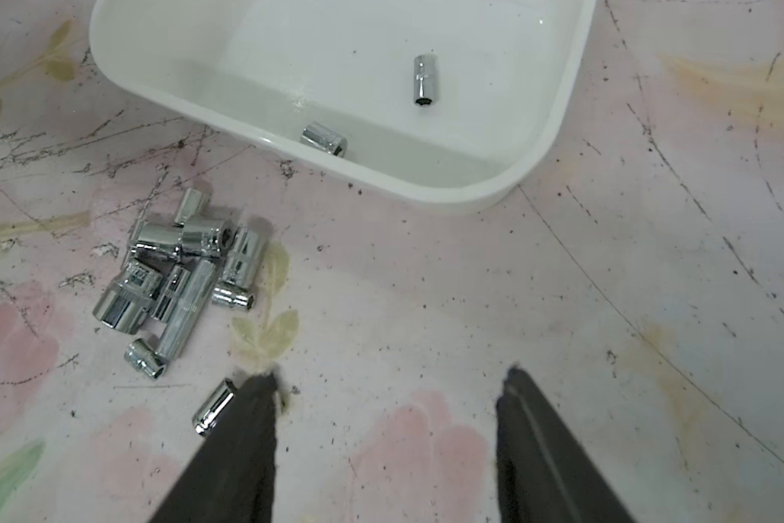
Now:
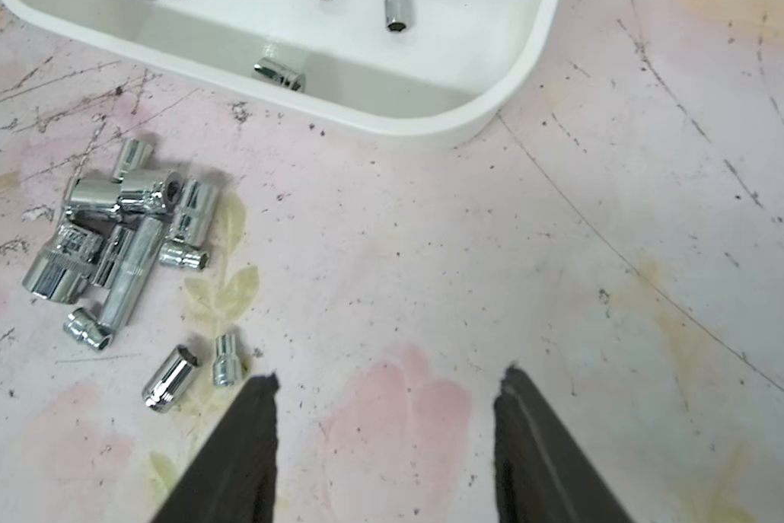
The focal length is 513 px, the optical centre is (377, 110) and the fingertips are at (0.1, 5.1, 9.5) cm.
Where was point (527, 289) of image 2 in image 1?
[541, 346]
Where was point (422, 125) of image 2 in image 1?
[450, 192]
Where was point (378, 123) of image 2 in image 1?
[409, 188]
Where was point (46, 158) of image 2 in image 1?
[114, 201]
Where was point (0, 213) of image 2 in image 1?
[71, 248]
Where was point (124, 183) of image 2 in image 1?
[185, 227]
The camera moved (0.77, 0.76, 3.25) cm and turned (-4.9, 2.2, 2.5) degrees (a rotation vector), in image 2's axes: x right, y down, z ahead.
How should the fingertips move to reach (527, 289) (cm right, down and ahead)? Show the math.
Same point in image 1: (541, 346)
Lens distortion: small
With the camera's turn undone = (541, 346) rotated by (4.9, -2.2, -2.5) degrees = (523, 286)
Parallax in x = 523 − 527 = -4 px, too small to triangulate
Depth ≈ 21.0 cm
Right of the camera ≈ 6.2 cm
Down from the camera ≈ 6.9 cm
From the fingertips = (right, down, depth) − fingertips = (6.2, 6.9, 21.0) − (0.1, 5.1, 9.5) = (6.1, 1.8, 11.5) cm
Between the fingers? no
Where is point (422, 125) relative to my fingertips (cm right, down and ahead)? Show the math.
Same point in image 1: (450, 192)
Lens distortion: small, but non-square pixels can throw off triangulation
Depth ≈ 16.9 cm
Right of the camera = (x − centre x) × depth ÷ focal length = (422 − 377) × 16.9 ÷ 513 = 1.5 cm
Down from the camera = (y − centre y) × depth ÷ focal length = (125 − 110) × 16.9 ÷ 513 = 0.5 cm
From the fingertips = (right, down, depth) − fingertips = (1.5, 0.5, 16.9) − (0.1, 5.1, 9.5) = (1.4, -4.6, 7.4) cm
Between the fingers? no
